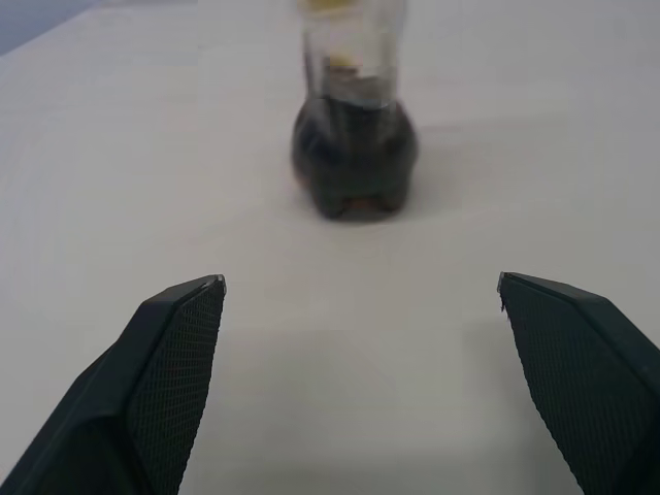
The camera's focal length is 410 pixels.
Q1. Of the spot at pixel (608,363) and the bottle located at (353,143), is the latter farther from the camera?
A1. Yes.

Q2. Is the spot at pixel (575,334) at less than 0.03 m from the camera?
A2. No.

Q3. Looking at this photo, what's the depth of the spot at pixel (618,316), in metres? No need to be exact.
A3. About 0.07 m.

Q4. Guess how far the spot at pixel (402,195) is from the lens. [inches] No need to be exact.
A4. About 7 in.

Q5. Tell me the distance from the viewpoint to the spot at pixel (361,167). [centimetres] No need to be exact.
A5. About 15 cm.

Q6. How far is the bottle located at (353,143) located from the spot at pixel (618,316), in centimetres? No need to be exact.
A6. About 10 cm.

